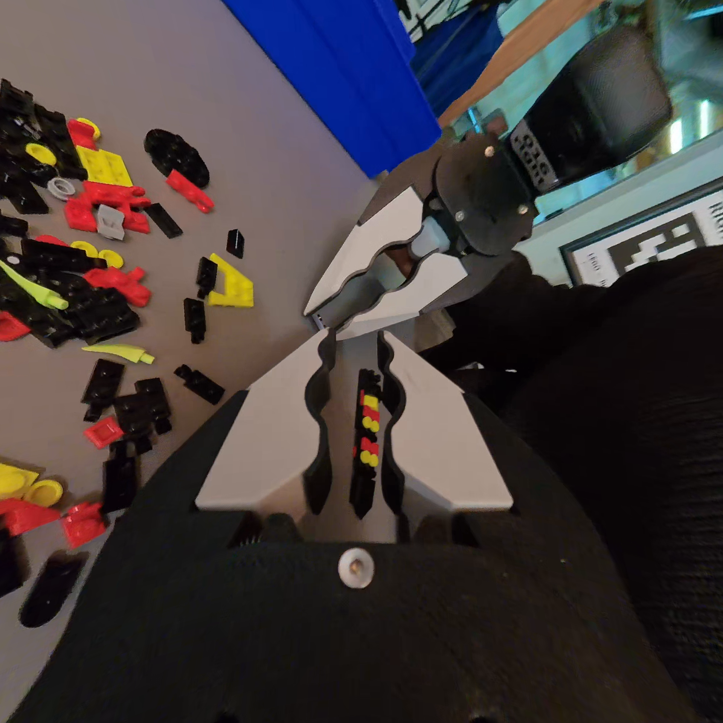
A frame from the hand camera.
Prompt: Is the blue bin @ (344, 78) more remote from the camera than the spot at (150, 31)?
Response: Yes.

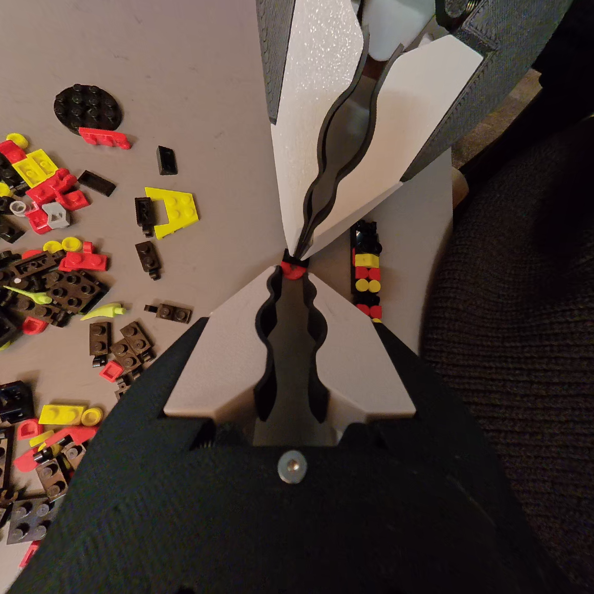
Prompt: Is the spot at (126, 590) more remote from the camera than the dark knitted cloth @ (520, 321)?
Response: No.

